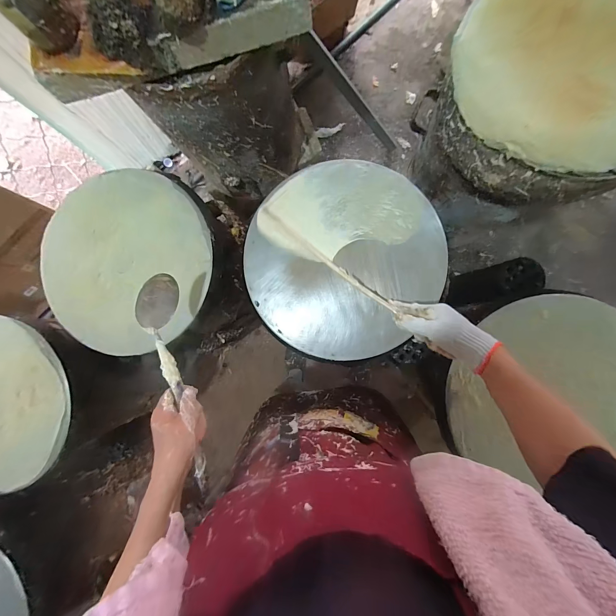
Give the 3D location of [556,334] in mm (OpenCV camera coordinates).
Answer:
(461, 48, 519)

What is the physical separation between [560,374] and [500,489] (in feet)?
1.45

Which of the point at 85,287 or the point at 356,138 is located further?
the point at 356,138

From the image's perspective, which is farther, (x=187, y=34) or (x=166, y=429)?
(x=187, y=34)

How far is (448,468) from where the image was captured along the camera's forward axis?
0.767ft

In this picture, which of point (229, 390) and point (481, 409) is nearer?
point (481, 409)

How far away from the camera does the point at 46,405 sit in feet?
1.96

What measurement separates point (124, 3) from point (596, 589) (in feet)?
2.79

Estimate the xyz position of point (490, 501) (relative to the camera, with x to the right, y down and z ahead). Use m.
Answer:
(0.132, 0.140, 0.203)

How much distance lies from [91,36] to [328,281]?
576 millimetres

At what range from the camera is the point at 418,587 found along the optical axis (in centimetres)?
16.9

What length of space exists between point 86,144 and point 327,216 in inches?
41.59

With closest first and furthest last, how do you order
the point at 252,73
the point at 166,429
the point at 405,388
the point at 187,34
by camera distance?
the point at 166,429 < the point at 187,34 < the point at 252,73 < the point at 405,388

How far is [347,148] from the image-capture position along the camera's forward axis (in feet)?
4.61

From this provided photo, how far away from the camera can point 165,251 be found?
0.56 metres

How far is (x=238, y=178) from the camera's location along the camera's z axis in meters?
0.84

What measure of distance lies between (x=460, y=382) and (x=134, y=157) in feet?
4.96

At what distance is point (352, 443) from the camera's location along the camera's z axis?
1.485 ft

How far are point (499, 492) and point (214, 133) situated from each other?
0.79m

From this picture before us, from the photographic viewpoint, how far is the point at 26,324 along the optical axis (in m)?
0.62

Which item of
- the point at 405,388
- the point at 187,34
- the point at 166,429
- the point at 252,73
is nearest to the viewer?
the point at 166,429

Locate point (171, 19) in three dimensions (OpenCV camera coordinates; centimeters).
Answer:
(-21.4, -45.1, 43.8)

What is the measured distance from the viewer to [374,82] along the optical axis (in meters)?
1.43
